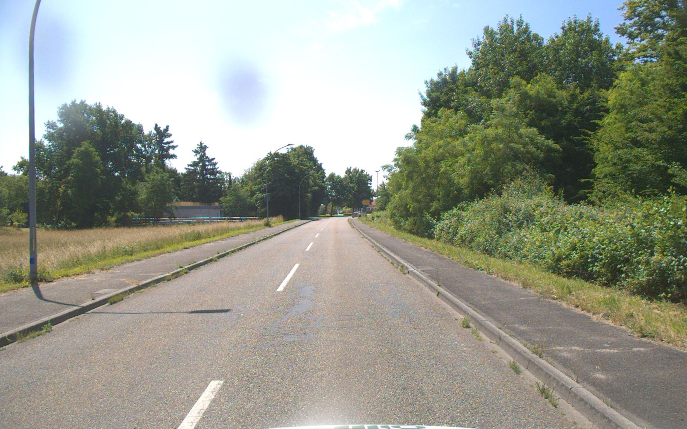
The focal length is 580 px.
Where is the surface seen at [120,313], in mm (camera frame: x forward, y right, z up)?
(9136, -3622, -1551)

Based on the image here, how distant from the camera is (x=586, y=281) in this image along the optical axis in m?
12.0

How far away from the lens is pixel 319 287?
37.7 feet

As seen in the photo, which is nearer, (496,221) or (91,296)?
(91,296)

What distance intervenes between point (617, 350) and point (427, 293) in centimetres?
519

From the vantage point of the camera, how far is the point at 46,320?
8.28 meters

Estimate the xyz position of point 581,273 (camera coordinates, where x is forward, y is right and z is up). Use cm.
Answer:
(1424, 572, -147)

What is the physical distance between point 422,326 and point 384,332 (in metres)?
0.62

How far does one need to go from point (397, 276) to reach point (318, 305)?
4.80m

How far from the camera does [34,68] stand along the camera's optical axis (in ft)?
41.0

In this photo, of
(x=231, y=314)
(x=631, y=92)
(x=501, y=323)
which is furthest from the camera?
(x=631, y=92)

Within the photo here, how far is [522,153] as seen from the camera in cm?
3439

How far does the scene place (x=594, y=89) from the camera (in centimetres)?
3896

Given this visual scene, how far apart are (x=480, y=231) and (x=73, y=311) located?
1815cm

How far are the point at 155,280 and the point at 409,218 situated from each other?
82.8 ft

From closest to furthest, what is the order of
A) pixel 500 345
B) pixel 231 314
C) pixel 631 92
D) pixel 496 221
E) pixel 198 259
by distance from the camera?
pixel 500 345 → pixel 231 314 → pixel 198 259 → pixel 496 221 → pixel 631 92

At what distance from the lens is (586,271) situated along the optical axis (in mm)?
13840

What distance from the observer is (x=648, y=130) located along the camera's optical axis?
23.6 metres

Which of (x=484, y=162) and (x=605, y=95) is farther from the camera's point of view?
(x=605, y=95)

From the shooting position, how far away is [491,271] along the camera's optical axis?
518 inches

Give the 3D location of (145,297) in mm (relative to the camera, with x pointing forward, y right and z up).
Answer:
(10925, -3853, -1560)

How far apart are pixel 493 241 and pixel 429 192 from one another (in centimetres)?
1497
